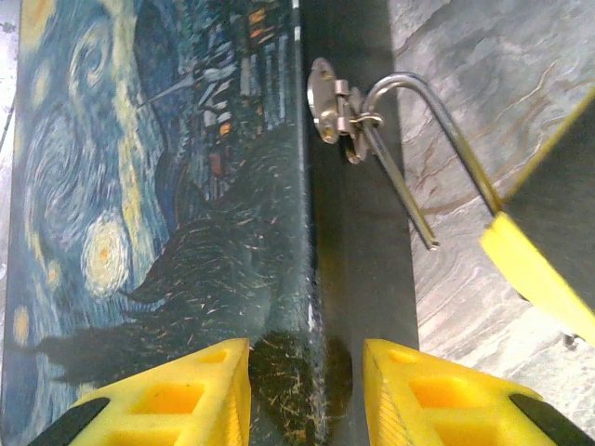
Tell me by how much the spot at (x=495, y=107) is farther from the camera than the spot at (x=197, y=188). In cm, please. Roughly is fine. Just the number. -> 3
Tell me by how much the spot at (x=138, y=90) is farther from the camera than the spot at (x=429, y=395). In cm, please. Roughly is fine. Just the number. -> 6
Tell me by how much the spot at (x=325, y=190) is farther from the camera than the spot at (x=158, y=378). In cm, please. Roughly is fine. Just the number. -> 2
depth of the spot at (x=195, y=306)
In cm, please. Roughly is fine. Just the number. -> 11
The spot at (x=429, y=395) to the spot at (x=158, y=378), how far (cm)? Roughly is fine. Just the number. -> 5
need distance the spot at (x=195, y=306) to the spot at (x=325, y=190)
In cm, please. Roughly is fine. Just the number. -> 5
